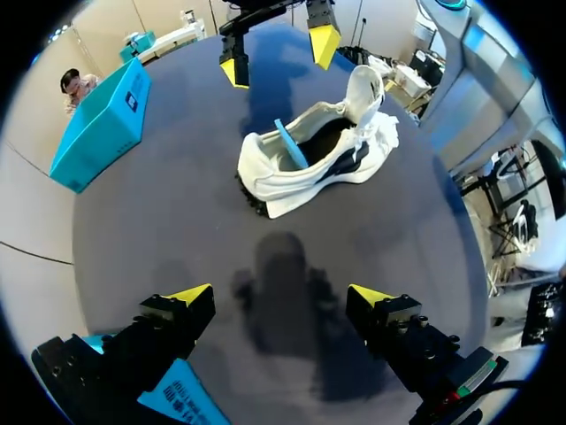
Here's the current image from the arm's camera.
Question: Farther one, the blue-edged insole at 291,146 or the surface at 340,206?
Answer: the surface at 340,206

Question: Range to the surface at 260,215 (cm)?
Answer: 27.4 centimeters

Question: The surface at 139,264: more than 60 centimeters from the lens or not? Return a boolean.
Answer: false

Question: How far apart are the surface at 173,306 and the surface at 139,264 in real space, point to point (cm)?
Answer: 28.7 centimeters

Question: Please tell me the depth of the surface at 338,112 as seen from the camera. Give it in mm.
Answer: 209 millimeters

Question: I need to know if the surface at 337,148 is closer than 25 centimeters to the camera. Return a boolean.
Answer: true

